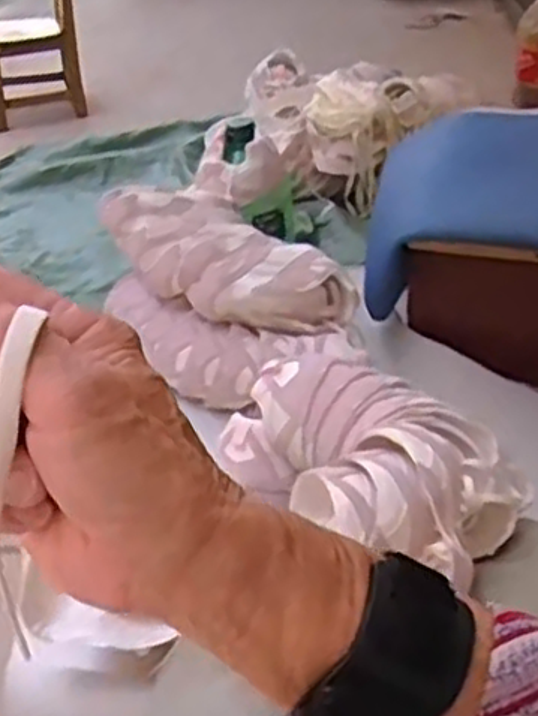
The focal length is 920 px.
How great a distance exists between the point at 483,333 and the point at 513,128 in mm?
414

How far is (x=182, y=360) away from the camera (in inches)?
56.98

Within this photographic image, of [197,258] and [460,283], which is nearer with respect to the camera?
[197,258]

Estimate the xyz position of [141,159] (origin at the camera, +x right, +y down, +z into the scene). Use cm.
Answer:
(-35.0, -54.6, 251.3)

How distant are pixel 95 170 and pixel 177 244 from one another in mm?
1091

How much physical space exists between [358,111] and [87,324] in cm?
192.9

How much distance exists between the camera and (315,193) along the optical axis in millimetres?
2195

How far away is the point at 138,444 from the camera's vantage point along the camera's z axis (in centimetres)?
25.8

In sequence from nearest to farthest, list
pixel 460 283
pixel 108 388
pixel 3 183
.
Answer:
pixel 108 388, pixel 460 283, pixel 3 183

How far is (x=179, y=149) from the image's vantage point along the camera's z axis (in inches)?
97.60

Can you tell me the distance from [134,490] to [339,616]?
7.4 centimetres

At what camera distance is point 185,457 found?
10.59 inches

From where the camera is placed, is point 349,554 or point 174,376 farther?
point 174,376

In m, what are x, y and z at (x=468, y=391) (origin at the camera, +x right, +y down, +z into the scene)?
(0.324, 0.055, 1.531)

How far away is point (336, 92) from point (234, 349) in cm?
94.3

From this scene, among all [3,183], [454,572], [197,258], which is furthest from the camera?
[3,183]

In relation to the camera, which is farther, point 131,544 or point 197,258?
point 197,258

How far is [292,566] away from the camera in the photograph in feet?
0.904

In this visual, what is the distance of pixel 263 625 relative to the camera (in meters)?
0.281

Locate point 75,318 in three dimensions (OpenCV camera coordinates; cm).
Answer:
(-6.0, -1.2, 28.4)

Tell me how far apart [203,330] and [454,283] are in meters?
0.648

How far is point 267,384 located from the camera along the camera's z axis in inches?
42.93

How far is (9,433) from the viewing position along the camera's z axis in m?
0.262
